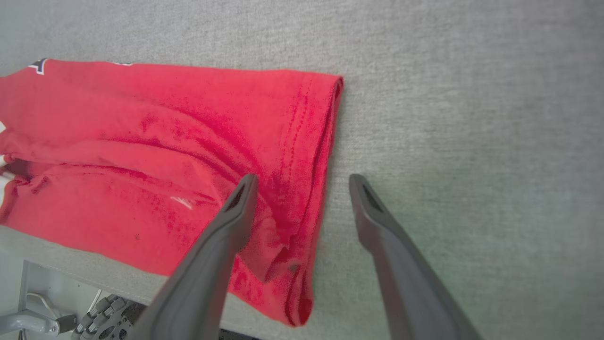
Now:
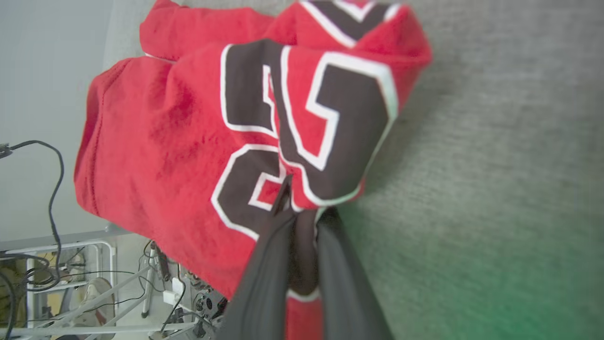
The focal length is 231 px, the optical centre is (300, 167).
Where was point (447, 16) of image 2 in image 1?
[195, 45]
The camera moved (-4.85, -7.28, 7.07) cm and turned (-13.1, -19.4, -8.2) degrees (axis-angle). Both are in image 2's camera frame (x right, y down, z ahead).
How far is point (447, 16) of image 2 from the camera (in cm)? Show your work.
Match in image 1: (195, 45)
Lens distortion: small
Without the rotation = (195, 45) rotated by (13.1, 19.4, 8.2) degrees = (293, -29)
Disparity in x = 293 - 447 = -154 px
Pixels from centre = 293 - 300 = -7 px
Depth = (focal length * move right - pixels from centre * move ahead) / disparity = (231 * (-4.85) - (-7) * 7.07) / (-154) = (-1120.35 - (-49.49)) / (-154) = -1070.86 / (-154) = 7.0 cm
